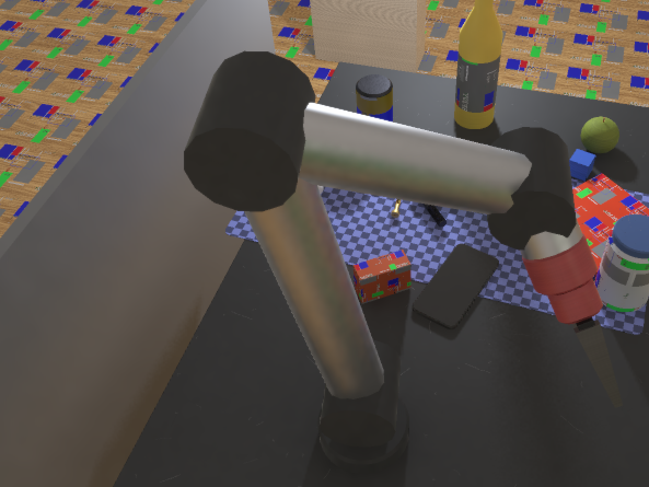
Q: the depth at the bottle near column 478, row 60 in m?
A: 1.31 m.
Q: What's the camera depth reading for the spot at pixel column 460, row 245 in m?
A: 1.22 m.
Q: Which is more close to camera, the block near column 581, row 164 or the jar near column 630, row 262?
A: The jar.
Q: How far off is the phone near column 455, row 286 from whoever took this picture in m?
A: 1.17 m.
